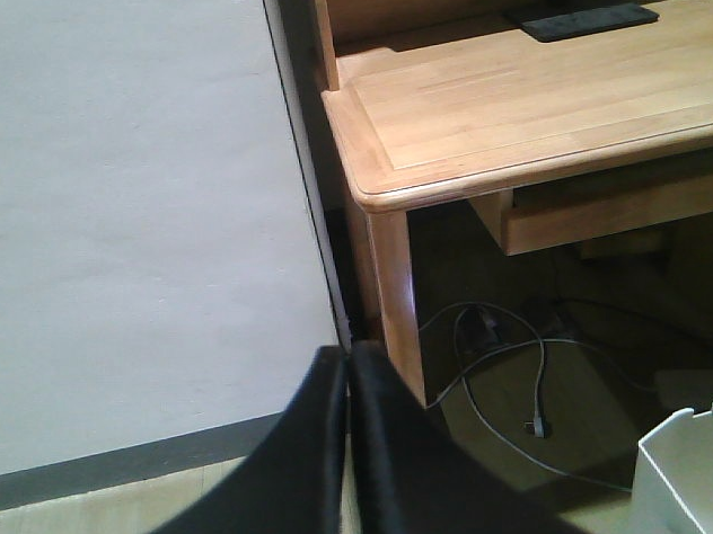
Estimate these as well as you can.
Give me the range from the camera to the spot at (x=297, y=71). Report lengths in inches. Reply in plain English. The camera is separated from the spot at (x=297, y=71) by 32.3 in.
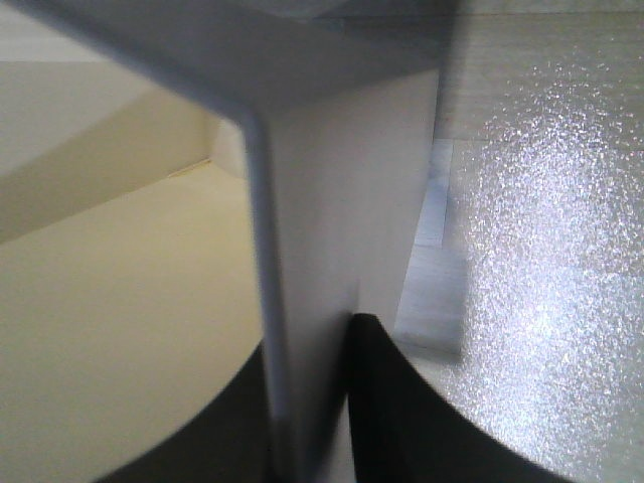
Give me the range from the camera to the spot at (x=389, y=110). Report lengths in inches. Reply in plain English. The camera is separated from the spot at (x=389, y=110) by 4.2 in.
